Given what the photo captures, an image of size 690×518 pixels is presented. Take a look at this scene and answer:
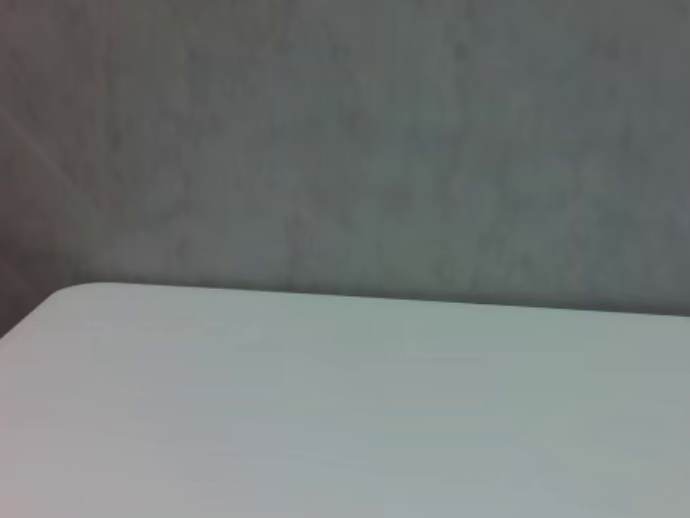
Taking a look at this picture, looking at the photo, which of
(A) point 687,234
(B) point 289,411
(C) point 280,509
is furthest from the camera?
(A) point 687,234

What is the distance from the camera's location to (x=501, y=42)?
1.825 ft

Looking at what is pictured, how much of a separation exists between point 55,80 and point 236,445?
0.288 metres

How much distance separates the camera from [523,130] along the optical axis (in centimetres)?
57.3

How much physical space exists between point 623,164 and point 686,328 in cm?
10.7

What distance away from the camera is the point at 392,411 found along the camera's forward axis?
47.9 cm

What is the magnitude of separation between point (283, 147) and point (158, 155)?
0.082 metres

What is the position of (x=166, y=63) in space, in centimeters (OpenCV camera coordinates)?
(-11.0, -12.1, 59.2)

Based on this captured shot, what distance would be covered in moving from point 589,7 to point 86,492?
37.2 centimetres

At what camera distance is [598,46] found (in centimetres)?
54.9

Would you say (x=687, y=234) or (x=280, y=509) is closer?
(x=280, y=509)

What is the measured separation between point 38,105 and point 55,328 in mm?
148

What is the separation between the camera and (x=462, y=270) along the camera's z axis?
2.017 feet

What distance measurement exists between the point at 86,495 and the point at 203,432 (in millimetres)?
67

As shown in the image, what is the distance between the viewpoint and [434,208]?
1.972 ft

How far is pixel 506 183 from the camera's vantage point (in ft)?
1.928

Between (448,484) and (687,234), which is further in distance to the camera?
(687,234)

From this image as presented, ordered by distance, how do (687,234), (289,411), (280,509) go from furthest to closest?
(687,234) → (289,411) → (280,509)

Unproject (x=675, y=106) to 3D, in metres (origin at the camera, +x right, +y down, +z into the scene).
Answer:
(0.193, -0.089, 0.555)

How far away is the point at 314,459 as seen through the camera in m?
0.436

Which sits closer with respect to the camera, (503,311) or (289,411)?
(289,411)

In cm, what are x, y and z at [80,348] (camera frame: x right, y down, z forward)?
(-14.9, 5.1, 54.4)

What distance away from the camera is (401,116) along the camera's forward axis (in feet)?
1.909
